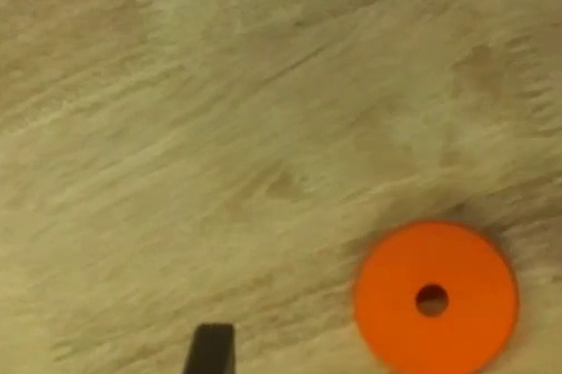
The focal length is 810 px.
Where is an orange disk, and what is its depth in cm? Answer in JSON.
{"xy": [434, 286], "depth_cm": 18.9}
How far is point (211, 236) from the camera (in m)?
0.201
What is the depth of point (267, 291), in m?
0.200
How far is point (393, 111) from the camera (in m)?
0.194
